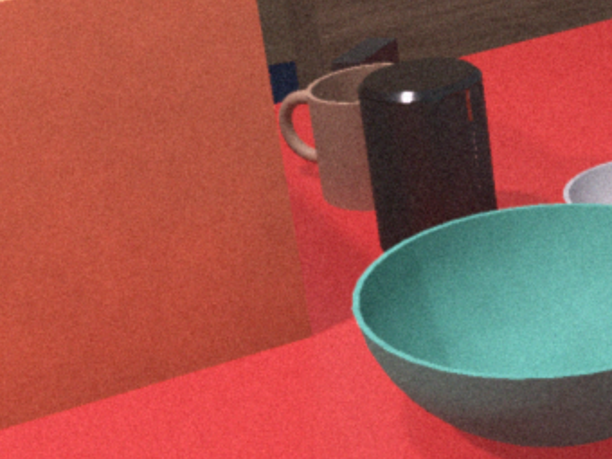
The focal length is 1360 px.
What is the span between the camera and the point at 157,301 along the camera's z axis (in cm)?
71.9

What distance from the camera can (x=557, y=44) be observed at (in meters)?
1.195

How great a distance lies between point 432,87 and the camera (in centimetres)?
77.6

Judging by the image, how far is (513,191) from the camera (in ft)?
2.966

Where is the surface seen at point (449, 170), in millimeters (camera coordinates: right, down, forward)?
(83, -34, 788)

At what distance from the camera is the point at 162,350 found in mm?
730

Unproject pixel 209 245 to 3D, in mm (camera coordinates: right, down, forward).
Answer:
(-51, 8, 719)

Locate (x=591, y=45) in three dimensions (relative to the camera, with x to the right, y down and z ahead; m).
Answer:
(0.246, -0.158, 1.175)

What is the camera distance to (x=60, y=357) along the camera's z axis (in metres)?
0.711

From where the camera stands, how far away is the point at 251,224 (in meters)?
0.723

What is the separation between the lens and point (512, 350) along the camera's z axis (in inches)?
27.51

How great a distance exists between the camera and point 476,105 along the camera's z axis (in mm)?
787
